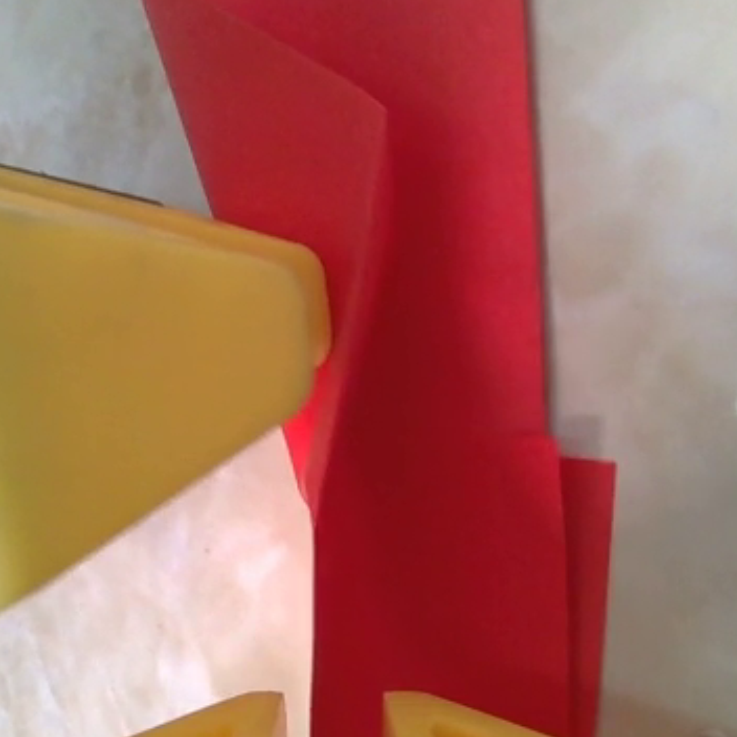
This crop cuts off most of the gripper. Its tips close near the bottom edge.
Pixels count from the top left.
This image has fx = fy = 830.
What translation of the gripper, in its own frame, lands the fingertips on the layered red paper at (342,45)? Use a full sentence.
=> Getting the fingertips onto the layered red paper requires moving 0.1 centimetres to the right, 6.9 centimetres up and 6.5 centimetres forward.
